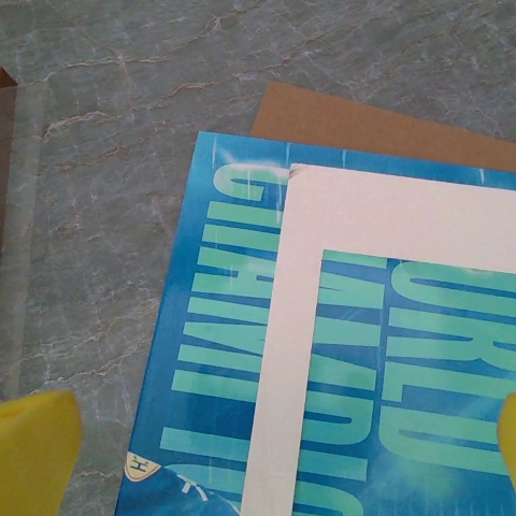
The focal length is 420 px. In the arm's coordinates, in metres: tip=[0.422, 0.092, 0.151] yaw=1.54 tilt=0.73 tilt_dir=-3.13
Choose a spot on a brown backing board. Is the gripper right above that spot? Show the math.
Brown backing board: pixel (371, 124)
Where the gripper would land: (300, 390)
Offset right in the picture ≈ 0.046 m
Offset up in the picture ≈ 0.155 m
Picture right, in the arm's axes = (cos(yaw), sin(yaw)) = (cos(1.54), sin(1.54)) = (0.031, 1.000)
Picture up, in the arm's axes = (-sin(yaw), cos(yaw)) = (-1.000, 0.031)
Move = offset right * picture right + offset up * picture up = 0.046 * (0.031, 1.000) + 0.155 * (-1.000, 0.031) = (-0.154, 0.051) m
Goal = tip + move = (0.422, 0.092) + (-0.154, 0.051) = (0.268, 0.143) m
Distance to move = sqrt((-0.154)^2 + 0.051^2) = 0.162 m
Lined up (within 0.02 m)? 0.162 >= 0.02, so no
